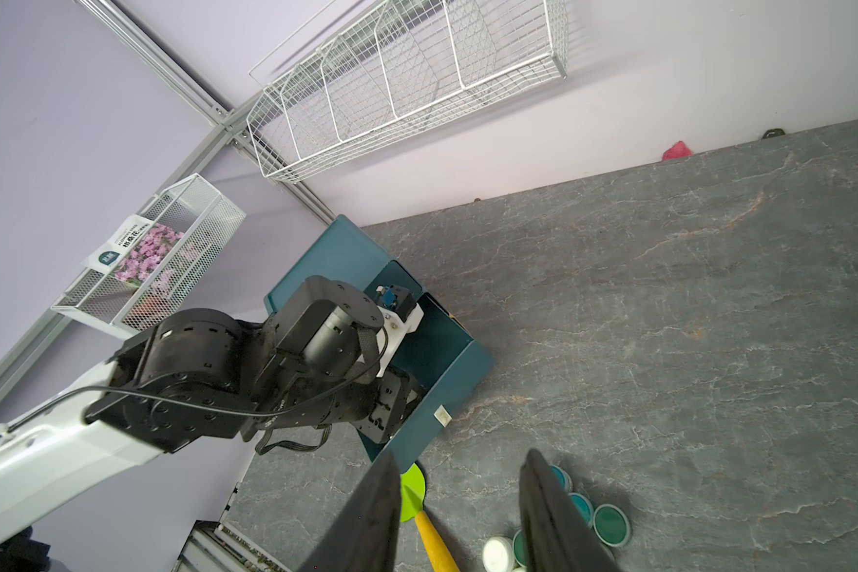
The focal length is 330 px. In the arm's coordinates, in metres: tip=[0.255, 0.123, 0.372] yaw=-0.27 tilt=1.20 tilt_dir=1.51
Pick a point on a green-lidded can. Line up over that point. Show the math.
Green-lidded can: pixel (611, 522)
Spot straight below the gripper: (618, 543)
Error right in the picture ≈ -0.002 m
Error up in the picture ≈ 0.016 m
Picture right, in the arm's axes = (cos(yaw), sin(yaw)) = (cos(-0.27), sin(-0.27)) = (0.964, -0.267)
Picture up, in the arm's axes = (-sin(yaw), cos(yaw)) = (0.267, 0.964)
Move = error right · picture right + error up · picture up = -0.002 · (0.964, -0.267) + 0.016 · (0.267, 0.964) = (0.002, 0.016) m
Goal = tip + move = (0.255, 0.123) + (0.002, 0.016) = (0.257, 0.139) m
Distance to move = √(0.002² + 0.016²) = 0.016 m
Lined up before the move (within 0.02 m)? 0.016 < 0.02, so yes
